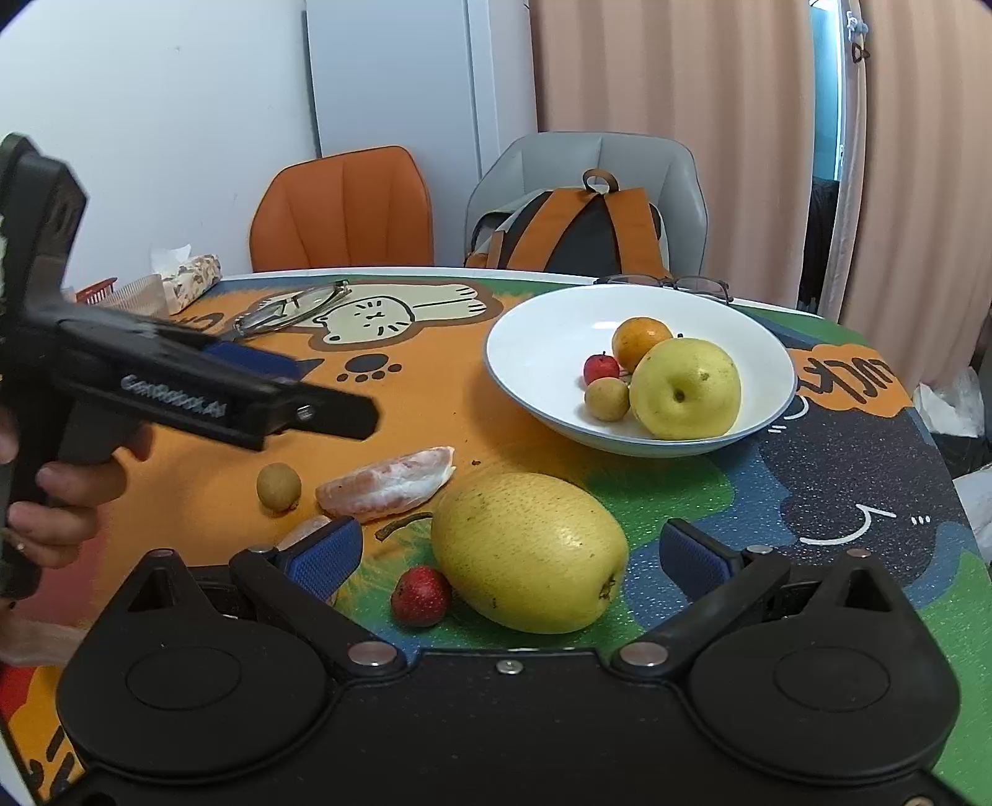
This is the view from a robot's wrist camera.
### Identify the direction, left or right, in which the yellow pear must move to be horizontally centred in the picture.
left

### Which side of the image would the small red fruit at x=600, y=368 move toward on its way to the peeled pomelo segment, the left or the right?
left

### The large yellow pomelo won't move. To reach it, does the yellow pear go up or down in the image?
down

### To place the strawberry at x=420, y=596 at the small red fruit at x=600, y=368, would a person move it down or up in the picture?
up

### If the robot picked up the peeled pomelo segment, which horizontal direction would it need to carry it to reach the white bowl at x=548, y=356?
right

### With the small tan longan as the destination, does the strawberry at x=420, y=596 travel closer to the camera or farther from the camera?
farther

